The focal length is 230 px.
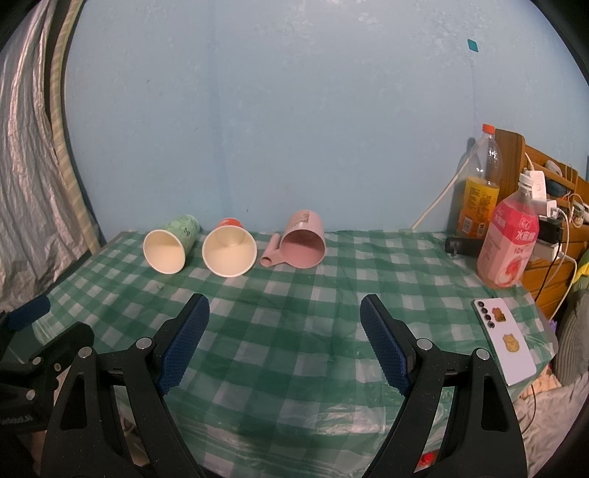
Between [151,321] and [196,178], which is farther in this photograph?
[196,178]

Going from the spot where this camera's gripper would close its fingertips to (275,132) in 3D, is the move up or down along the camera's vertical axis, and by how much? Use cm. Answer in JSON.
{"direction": "up", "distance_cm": 24.6}

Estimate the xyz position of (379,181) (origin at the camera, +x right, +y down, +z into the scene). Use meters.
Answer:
(0.193, -0.120, 0.432)

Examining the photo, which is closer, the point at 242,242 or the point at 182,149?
the point at 242,242

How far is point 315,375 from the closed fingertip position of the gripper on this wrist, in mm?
137

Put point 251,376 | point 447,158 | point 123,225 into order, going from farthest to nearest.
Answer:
point 123,225 → point 447,158 → point 251,376

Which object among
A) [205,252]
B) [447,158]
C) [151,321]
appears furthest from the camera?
[447,158]

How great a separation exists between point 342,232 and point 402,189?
0.17 meters

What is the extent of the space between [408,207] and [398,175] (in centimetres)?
7.6

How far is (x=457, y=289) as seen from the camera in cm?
29.0

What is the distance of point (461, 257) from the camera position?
0.36 m

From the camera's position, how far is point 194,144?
436 millimetres

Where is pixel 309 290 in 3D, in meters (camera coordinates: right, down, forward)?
(0.035, 0.077, 0.334)

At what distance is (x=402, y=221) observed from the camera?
467 mm

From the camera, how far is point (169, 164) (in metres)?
0.46

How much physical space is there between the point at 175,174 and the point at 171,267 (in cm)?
22.7

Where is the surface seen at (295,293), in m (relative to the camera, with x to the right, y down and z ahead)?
(0.014, 0.081, 0.329)

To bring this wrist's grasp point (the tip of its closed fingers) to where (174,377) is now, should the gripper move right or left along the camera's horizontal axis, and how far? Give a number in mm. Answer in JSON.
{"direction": "left", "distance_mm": 42}

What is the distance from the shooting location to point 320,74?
34.2 cm

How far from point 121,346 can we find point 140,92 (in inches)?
21.05

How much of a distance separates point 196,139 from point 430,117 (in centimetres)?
49.7

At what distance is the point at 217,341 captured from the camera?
0.25 meters

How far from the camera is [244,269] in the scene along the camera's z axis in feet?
1.22

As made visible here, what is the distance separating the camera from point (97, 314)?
27.3cm

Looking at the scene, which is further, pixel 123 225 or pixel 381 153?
pixel 123 225

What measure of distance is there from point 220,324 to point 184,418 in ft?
0.46

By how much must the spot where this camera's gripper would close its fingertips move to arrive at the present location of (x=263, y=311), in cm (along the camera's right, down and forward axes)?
(-3.1, 6.2, 17.0)
